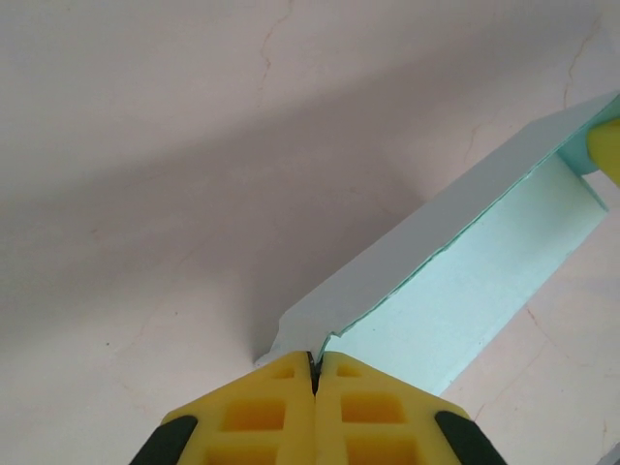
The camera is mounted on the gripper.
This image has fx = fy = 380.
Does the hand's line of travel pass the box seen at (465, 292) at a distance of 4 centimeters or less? Nope
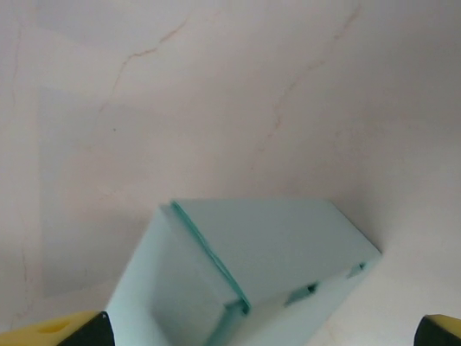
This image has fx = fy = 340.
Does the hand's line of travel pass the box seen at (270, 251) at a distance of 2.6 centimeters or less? Yep
